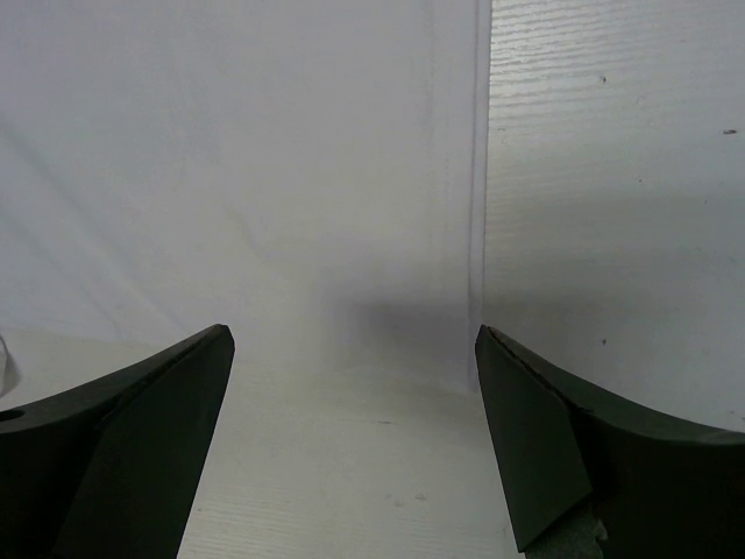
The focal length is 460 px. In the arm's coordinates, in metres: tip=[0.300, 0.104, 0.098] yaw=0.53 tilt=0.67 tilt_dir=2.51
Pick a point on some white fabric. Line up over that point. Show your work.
White fabric: pixel (249, 165)
Where the gripper would land: (412, 274)
Error right in the picture ~ -0.087 m
Error up in the picture ~ 0.052 m
Picture right, in the arm's axes = (cos(yaw), sin(yaw)) = (cos(0.53), sin(0.53)) = (0.863, 0.506)
Picture up, in the arm's axes = (-sin(yaw), cos(yaw)) = (-0.506, 0.863)
Move = error right * picture right + error up * picture up = -0.087 * (0.863, 0.506) + 0.052 * (-0.506, 0.863) = (-0.101, 0.001) m
Target = tip + move = (0.300, 0.104) + (-0.101, 0.001) = (0.199, 0.105) m
Length of the move = sqrt((-0.101)**2 + 0.001**2) = 0.101 m
Lined up before the move (within 0.02 m)? 0.101 >= 0.02, so no
